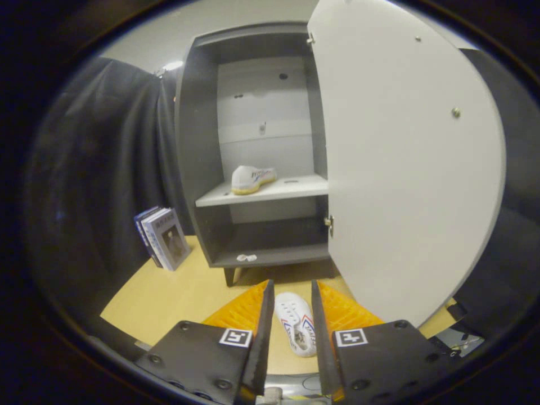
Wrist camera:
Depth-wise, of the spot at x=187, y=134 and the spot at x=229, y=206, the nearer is the spot at x=187, y=134.
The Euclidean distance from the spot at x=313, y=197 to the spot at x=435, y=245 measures 0.59 m.
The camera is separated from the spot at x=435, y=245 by 0.11 m.
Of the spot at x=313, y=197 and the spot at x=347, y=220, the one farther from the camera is the spot at x=313, y=197.
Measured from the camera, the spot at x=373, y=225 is 0.23 m away.
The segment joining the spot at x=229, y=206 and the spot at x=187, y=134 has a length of 0.39 m.
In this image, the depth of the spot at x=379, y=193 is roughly 0.21 m.
